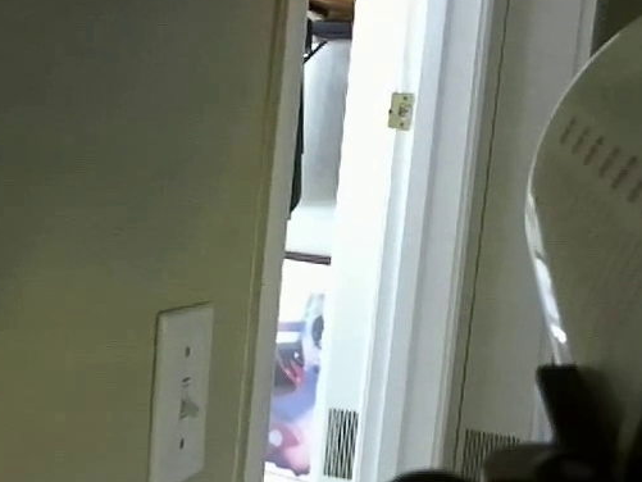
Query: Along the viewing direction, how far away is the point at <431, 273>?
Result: Looking through the camera, the point at <431, 273> is about 1809 millimetres away.
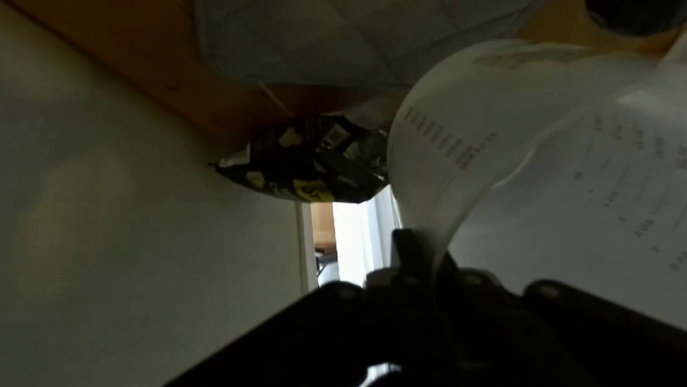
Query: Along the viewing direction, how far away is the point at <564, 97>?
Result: Looking through the camera, the point at <564, 97> is about 129 millimetres away.
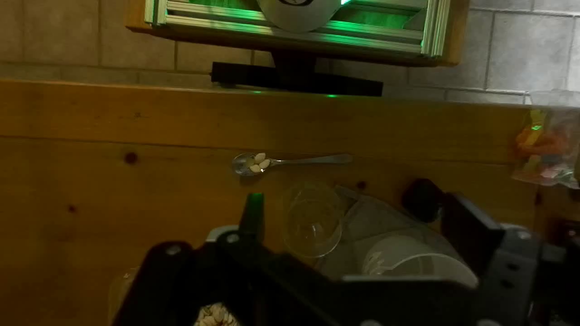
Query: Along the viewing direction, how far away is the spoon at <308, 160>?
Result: Looking through the camera, the spoon at <308, 160> is about 472 millimetres away.
